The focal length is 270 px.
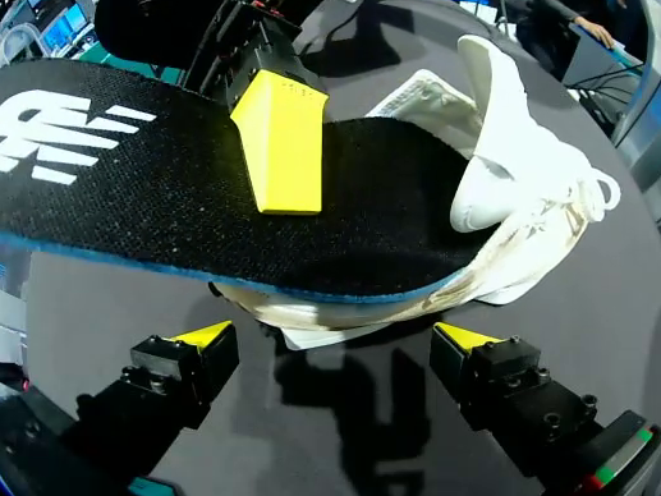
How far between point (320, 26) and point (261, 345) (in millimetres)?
479

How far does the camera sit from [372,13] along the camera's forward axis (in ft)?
1.17

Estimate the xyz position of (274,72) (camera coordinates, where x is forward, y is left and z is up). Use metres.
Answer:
(0.065, 0.017, 0.050)

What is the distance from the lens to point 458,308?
0.17m

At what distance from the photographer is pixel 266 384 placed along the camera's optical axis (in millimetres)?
172

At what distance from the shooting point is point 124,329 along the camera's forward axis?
19.9cm

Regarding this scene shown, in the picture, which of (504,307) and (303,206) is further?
(504,307)

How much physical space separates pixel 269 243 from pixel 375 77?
11.59 inches

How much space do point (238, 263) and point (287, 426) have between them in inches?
6.23

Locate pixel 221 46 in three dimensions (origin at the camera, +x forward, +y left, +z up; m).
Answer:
(0.087, 0.050, 0.086)

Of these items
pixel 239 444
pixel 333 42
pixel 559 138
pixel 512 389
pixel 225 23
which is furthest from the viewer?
pixel 333 42

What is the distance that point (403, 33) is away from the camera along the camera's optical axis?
1.025 ft

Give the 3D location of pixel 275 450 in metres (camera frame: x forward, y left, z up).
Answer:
(0.153, 0.042, -0.147)

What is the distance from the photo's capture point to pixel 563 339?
147mm

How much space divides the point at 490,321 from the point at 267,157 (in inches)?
7.17

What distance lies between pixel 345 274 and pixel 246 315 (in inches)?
5.55

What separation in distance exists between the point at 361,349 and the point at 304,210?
0.428 feet

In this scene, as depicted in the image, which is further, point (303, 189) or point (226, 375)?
point (226, 375)

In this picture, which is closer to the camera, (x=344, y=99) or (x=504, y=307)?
(x=504, y=307)

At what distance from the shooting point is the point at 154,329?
19.6cm

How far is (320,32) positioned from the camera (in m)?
0.34

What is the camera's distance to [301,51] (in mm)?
316

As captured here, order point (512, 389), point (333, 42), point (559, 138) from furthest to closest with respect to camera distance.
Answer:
point (333, 42) → point (559, 138) → point (512, 389)
